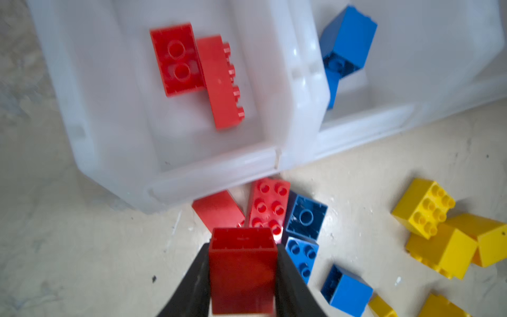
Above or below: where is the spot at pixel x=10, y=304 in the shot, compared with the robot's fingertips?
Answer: below
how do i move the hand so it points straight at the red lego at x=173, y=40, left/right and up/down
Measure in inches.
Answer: left: 2.1, then up: 3.9
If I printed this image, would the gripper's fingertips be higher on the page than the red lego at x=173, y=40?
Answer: no
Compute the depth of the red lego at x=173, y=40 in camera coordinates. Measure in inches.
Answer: 5.5
